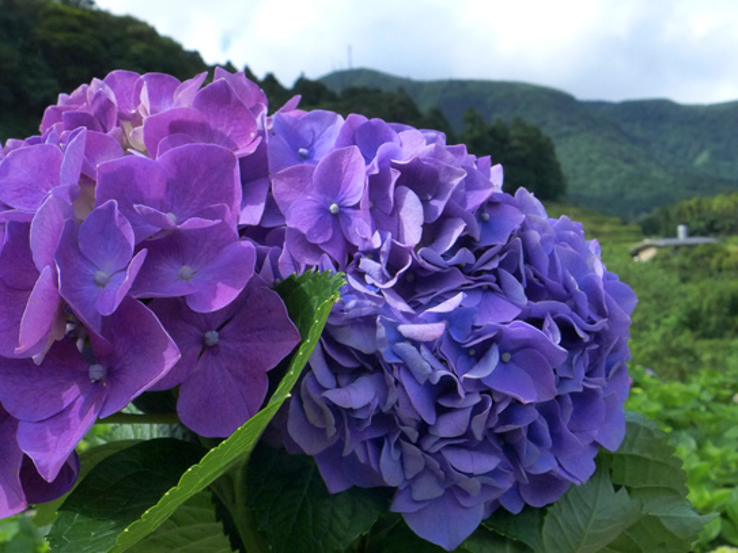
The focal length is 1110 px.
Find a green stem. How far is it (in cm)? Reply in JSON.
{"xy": [248, 526], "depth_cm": 50.9}
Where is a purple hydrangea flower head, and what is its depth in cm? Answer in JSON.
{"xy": [457, 343], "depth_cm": 46.8}
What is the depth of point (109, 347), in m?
0.430
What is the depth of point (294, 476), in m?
0.481
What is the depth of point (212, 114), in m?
0.494
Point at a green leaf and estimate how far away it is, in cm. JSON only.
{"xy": [150, 508], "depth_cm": 40.8}
